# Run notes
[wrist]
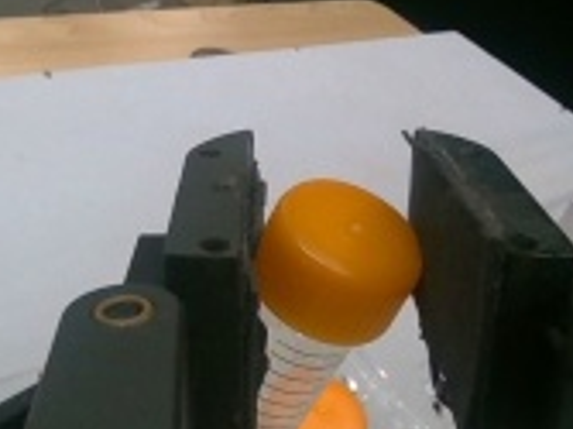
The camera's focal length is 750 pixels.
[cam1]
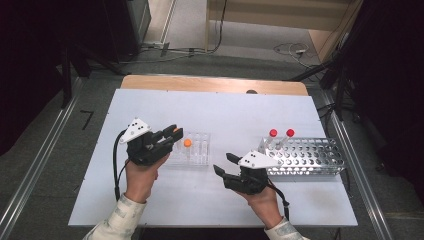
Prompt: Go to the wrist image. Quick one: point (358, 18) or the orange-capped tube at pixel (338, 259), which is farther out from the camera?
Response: Point (358, 18)

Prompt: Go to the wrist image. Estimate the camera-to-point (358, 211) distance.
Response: 10.7 cm

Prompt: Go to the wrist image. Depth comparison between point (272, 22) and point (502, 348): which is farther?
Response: Point (272, 22)

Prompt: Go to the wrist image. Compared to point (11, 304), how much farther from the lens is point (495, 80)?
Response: 32.7 cm

